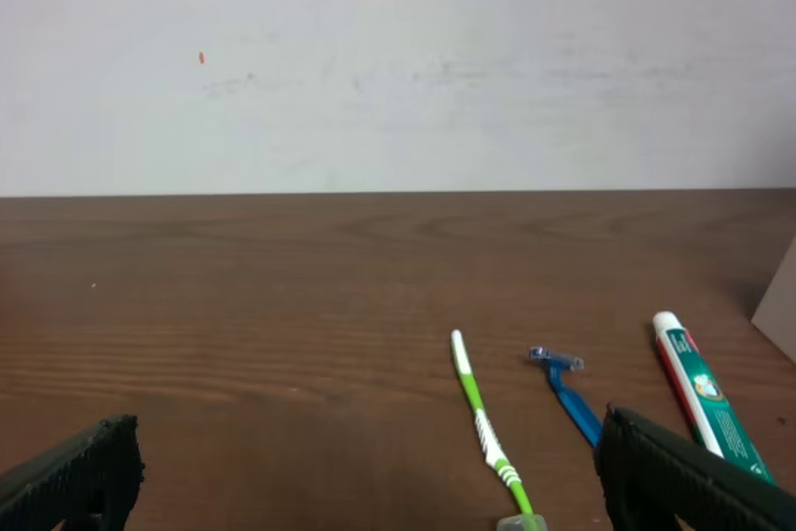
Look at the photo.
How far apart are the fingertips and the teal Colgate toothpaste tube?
around 282 millimeters
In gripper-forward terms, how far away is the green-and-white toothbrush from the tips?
around 128 millimeters
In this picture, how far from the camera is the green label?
around 263 millimeters
